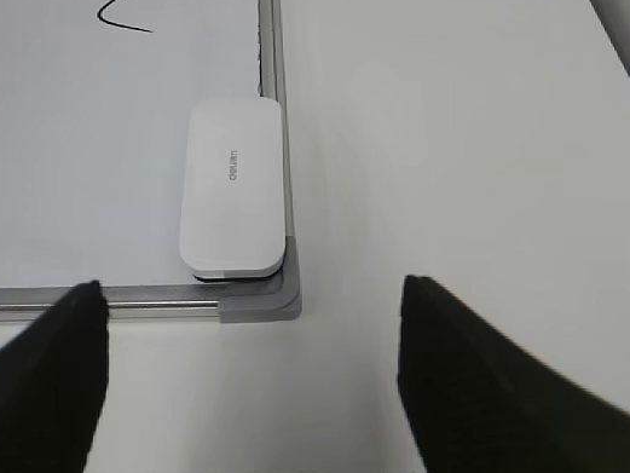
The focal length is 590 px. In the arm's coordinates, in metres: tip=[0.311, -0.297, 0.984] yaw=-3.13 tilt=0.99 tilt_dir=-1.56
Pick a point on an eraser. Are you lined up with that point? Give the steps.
Eraser: at (232, 188)
Going straight down, the gripper lands at: (246, 470)
Error right in the image ~ -0.006 m
Error up in the image ~ 0.149 m
Image right, in the arm's axes = (cos(yaw), sin(yaw)) = (cos(-3.13), sin(-3.13)) = (-1.000, -0.012)
Image up, in the arm's axes = (-sin(yaw), cos(yaw)) = (0.012, -1.000)
Move = error right * image right + error up * image up = -0.006 * (-1.000, -0.012) + 0.149 * (0.012, -1.000) = (0.008, -0.149) m
Goal = tip + move = (0.311, -0.297) + (0.008, -0.149) = (0.319, -0.446) m
Distance to move = sqrt(0.008**2 + (-0.149)**2) = 0.149 m
Lined up (within 0.02 m)? 0.149 >= 0.02, so no
